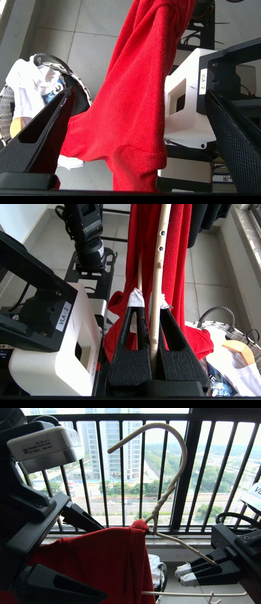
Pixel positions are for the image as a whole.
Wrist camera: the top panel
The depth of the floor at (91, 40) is 106.8 centimeters.
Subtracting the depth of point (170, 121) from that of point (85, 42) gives 66.1 centimeters.
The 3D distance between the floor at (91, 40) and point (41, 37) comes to 31.5 centimeters.
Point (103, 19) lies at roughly 110.5 centimeters from the camera.
